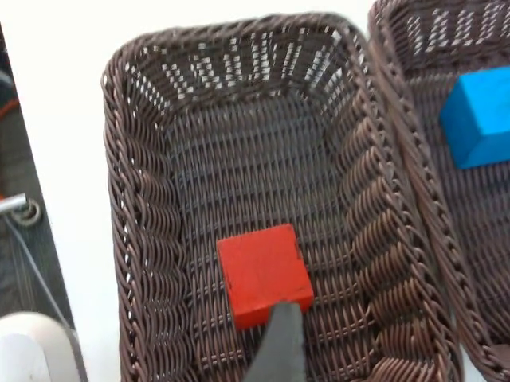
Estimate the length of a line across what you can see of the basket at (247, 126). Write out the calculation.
True span ~ 19.3 cm
Edge pixels: (112, 215), (412, 195)
Span in pixels = sqrt((412 - 112)**2 + (215 - 195)**2) = 301 px
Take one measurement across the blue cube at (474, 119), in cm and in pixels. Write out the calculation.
True span ~ 6.7 cm
Edge pixels: (474, 72), (474, 165)
Span in pixels = 165 - 72 = 93 px
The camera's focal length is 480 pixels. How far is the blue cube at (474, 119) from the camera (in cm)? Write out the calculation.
Distance from the camera = focal length * true span / span in pixels = 480 * 6.7 / 93 = 34.6 cm
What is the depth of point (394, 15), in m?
0.356
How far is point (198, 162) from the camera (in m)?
0.378
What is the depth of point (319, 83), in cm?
39.0
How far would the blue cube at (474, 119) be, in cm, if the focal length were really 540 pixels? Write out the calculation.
Distance from the camera = focal length * true span / span in pixels = 540 * 6.7 / 93 = 38.9 cm
